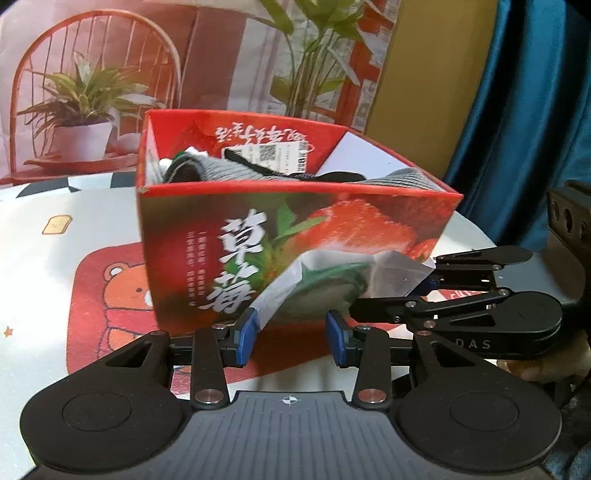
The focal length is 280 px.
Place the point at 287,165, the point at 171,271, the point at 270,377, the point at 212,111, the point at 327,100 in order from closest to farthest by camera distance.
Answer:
the point at 171,271
the point at 270,377
the point at 212,111
the point at 287,165
the point at 327,100

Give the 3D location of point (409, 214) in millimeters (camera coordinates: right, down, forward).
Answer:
(103, -29, 224)

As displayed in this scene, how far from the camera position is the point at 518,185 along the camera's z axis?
0.463 meters

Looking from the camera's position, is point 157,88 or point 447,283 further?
point 157,88

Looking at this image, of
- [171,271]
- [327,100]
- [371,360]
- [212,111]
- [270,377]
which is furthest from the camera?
[327,100]

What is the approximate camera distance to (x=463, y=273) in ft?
0.546

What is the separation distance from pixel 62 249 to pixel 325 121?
2.086 ft

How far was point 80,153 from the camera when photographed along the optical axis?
1.457 feet

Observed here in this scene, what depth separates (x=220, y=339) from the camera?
0.318 ft

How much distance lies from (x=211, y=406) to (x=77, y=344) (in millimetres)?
184

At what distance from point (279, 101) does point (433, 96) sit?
43.3 cm

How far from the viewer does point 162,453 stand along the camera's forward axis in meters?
0.038

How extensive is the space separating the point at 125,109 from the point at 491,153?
2.878 ft

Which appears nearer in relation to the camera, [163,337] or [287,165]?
[163,337]

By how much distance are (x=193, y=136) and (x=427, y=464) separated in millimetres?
357

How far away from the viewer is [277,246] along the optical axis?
0.583ft

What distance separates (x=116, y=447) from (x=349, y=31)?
2.475 feet

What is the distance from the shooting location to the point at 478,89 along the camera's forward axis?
544 mm

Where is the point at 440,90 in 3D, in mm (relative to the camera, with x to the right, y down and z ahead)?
(421, -440, 603)

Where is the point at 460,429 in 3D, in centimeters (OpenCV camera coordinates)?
(3.6, 3.9, 4.1)

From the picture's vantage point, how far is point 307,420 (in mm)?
52

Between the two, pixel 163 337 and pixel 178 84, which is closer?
pixel 163 337

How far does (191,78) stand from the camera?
1.526ft
